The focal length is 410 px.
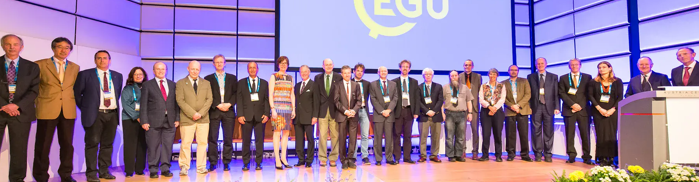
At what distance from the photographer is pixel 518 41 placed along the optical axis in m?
7.38

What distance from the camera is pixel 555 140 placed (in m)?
6.13

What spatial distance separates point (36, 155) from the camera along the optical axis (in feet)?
12.8

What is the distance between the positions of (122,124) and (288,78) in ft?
6.79

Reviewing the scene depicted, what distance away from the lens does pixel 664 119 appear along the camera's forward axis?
126 inches

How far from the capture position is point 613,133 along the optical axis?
5.09 meters

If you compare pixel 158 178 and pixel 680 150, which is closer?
pixel 680 150

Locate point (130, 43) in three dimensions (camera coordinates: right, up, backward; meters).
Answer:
(-3.22, 0.70, -5.92)

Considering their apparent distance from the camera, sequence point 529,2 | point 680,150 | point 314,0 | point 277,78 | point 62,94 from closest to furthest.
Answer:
point 680,150 → point 62,94 → point 277,78 → point 314,0 → point 529,2

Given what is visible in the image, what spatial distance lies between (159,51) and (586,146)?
243 inches

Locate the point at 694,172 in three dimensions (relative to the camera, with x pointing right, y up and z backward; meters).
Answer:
(2.12, -0.50, -2.51)

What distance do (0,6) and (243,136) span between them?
298 cm

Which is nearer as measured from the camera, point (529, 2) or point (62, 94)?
point (62, 94)

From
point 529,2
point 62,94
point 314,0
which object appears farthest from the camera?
point 529,2

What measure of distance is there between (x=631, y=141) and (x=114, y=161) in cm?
570

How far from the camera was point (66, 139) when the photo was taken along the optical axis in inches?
158

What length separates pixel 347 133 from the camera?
5304mm

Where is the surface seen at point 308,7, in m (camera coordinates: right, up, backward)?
(-0.61, 1.24, -6.04)

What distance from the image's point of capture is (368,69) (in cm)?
613

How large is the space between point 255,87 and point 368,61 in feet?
6.64

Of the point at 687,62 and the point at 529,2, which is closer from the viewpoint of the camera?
the point at 687,62

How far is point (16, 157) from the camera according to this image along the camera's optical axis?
12.0 ft

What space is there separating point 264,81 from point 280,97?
289 millimetres
